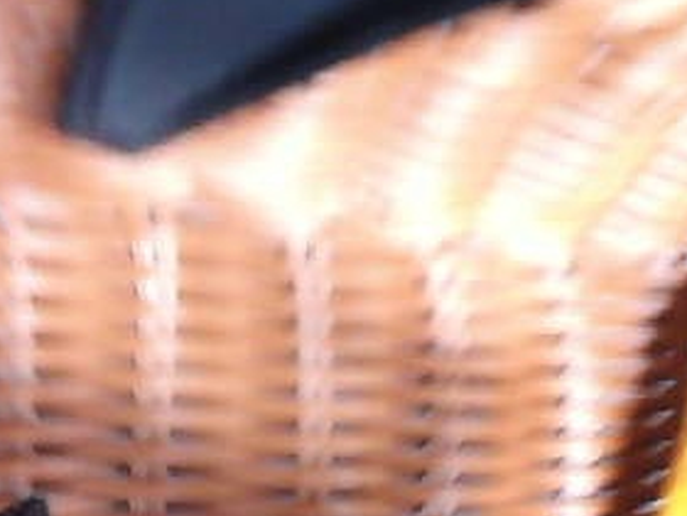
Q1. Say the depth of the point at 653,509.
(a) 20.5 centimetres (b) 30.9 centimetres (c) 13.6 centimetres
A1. a

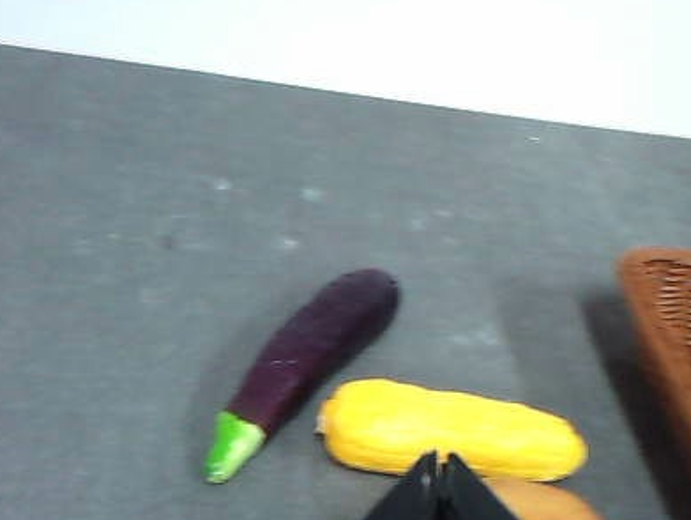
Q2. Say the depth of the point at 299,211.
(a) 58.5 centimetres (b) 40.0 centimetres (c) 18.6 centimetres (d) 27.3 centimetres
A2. a

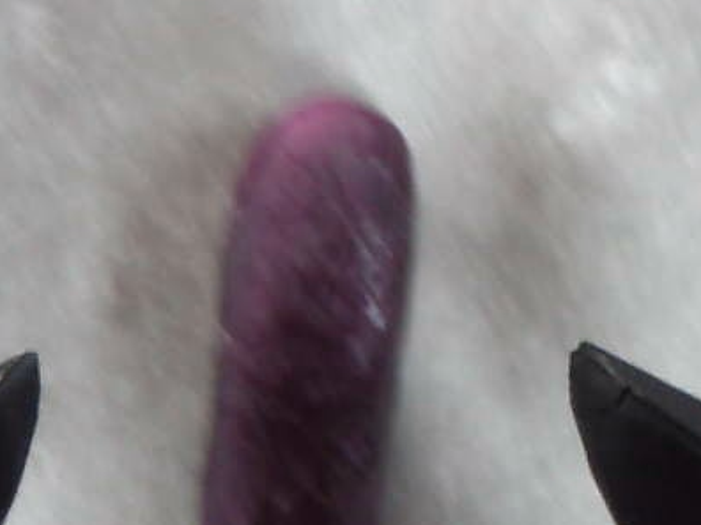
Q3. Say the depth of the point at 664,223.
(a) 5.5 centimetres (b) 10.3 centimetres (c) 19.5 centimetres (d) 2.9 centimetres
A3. c

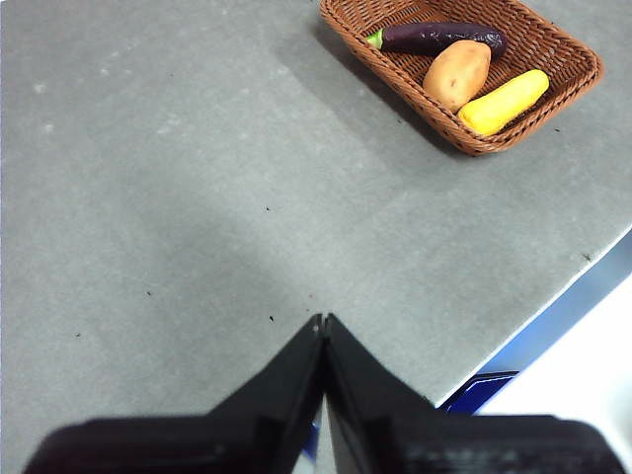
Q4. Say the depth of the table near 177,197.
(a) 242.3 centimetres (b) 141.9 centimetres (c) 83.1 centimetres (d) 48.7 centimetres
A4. d

